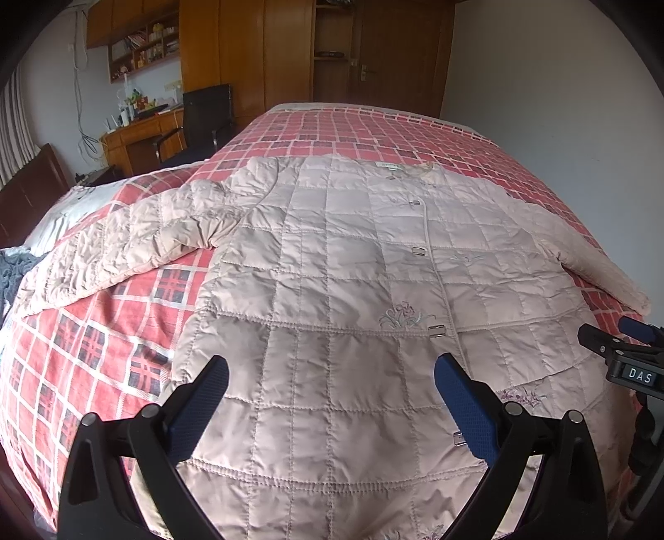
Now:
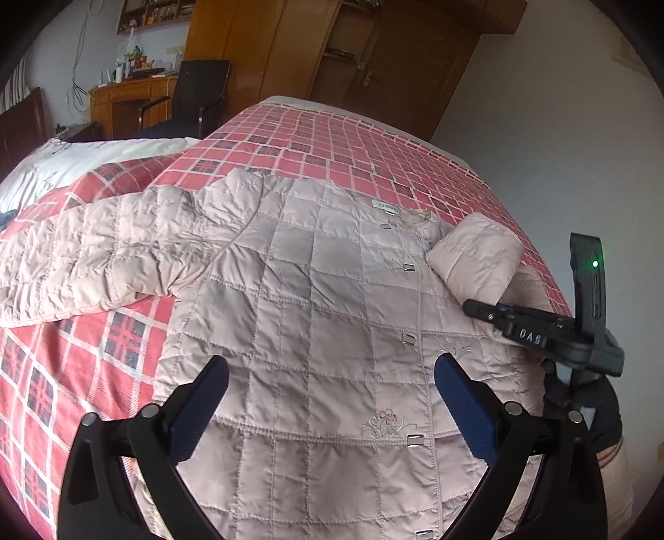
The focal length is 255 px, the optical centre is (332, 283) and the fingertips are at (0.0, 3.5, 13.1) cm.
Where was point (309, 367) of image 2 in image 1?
[327, 274]
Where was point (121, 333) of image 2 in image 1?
[169, 282]
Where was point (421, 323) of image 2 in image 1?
[430, 240]
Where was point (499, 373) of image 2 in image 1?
[518, 277]
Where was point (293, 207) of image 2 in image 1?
[306, 175]
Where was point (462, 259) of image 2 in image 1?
[470, 196]
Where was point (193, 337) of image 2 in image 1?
[229, 263]
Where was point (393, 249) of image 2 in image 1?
[398, 192]
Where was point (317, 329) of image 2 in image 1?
[332, 245]
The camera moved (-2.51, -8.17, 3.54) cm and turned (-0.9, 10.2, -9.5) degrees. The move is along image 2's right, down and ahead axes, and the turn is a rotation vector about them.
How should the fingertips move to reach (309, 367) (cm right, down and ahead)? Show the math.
In image 1: (327, 274)
Lens distortion: small
Corrected for the turn = (327, 274) rotated by (0.9, -10.2, 9.5) degrees = (283, 265)
Shift in y = 265 - 367 = -102 px
Pixels from centre = 265 - 283 = -18 px
Depth = (focal length * move down - pixels from centre * move ahead) / shift = (255 * (-8.17) - (-18) * 3.54) / (-102) = (-2083.35 - (-63.72)) / (-102) = -2019.63 / (-102) = 19.8 cm
Right of the camera ≈ -1.8 cm
Down from the camera ≈ 6.8 cm
Offset = (right, down, depth) - fingertips = (-1.8, 6.8, 19.8) - (0.0, 3.5, 13.1) = (-1.8, 3.3, 6.7) cm
If I closed now, would that point be between the fingertips? no
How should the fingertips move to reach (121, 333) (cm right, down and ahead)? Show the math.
In image 1: (169, 282)
Lens distortion: too large to triangulate
Depth by eye ≈ 16.6 cm
Right of the camera ≈ -18.7 cm
Down from the camera ≈ 4.5 cm
Offset = (right, down, depth) - fingertips = (-18.7, 4.5, 16.6) - (0.0, 3.5, 13.1) = (-18.7, 1.0, 3.5) cm
If I closed now, would that point be between the fingertips? no
